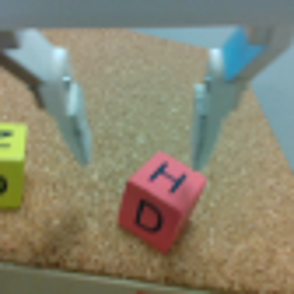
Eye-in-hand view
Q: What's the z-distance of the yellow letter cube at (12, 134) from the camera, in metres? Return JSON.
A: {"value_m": 0.203}
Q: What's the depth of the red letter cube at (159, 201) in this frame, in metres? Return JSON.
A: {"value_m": 0.188}
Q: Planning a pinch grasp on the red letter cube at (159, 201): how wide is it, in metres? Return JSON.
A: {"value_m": 0.034}
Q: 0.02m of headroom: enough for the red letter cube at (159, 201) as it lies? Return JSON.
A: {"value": false}
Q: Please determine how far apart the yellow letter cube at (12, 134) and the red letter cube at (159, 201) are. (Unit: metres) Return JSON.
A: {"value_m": 0.088}
